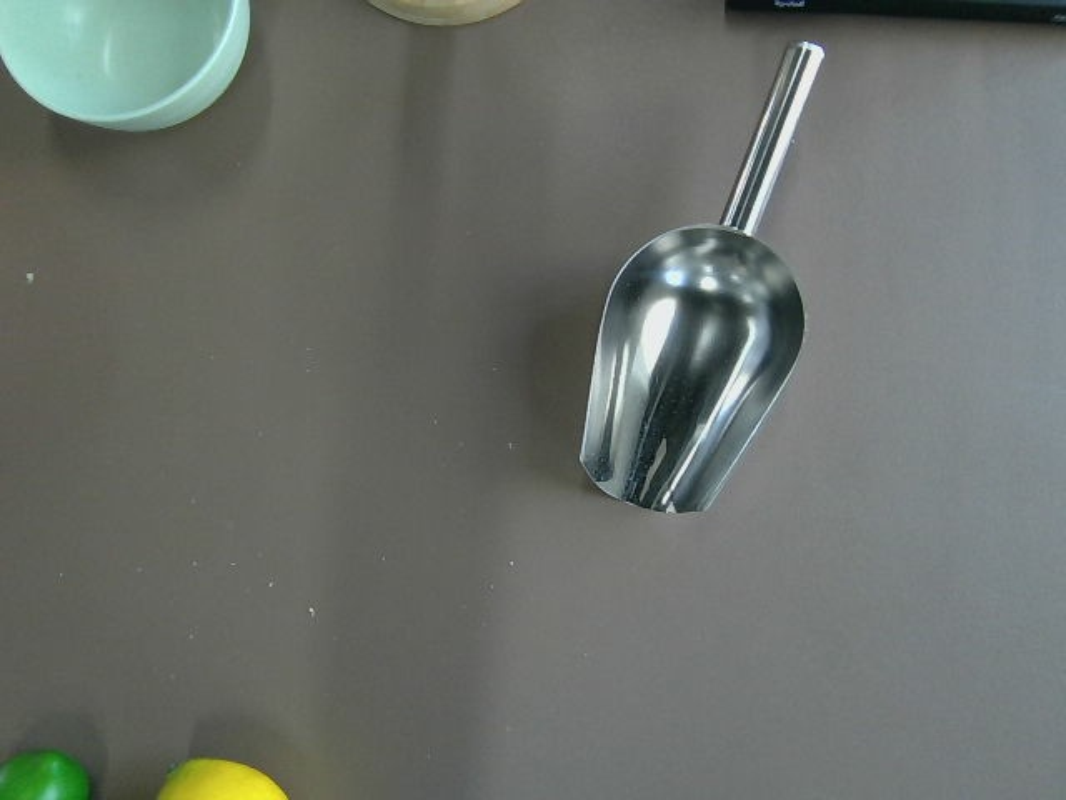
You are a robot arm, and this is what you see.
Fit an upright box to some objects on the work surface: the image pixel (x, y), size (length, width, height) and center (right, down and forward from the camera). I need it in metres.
metal scoop: [702, 330], [0.230, 0.095, 0.057], [0.089, -0.057, 0.394] m

